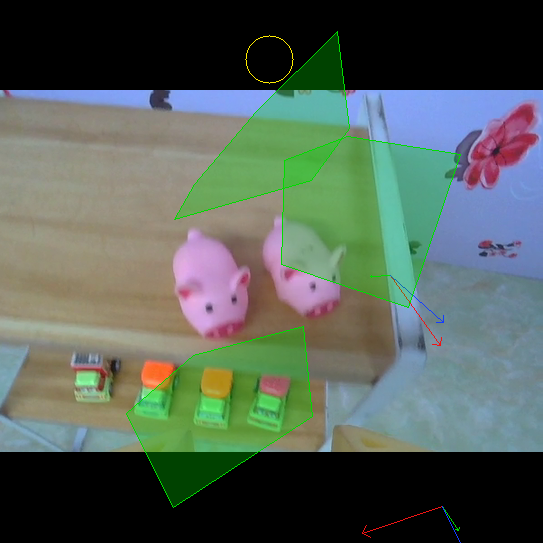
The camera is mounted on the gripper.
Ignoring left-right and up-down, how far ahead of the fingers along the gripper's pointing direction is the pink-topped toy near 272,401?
0.163 metres.
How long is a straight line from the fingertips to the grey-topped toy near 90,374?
0.252 metres.
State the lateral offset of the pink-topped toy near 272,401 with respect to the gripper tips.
0.011 metres to the right.
